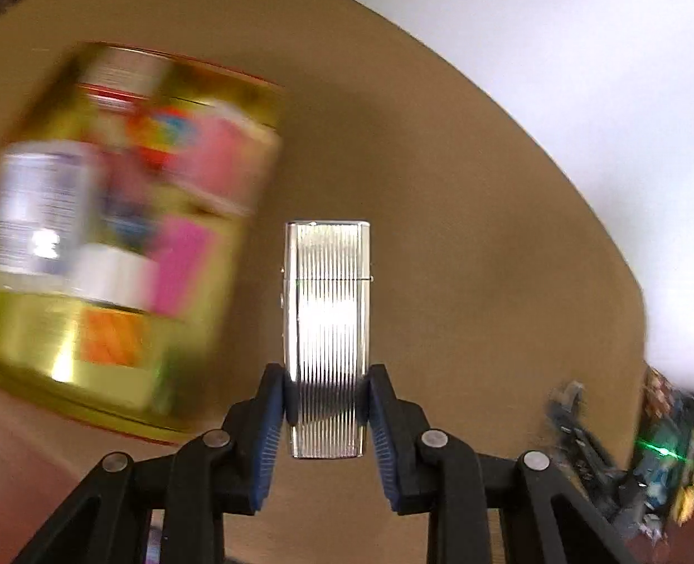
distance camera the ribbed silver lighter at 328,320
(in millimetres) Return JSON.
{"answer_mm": 107}
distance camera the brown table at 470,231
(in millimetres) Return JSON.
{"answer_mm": 325}
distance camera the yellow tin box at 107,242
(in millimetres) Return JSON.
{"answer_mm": 163}
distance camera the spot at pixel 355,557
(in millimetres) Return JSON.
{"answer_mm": 202}
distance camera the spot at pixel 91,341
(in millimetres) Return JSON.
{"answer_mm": 150}
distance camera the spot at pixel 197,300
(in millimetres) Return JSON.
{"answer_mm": 194}
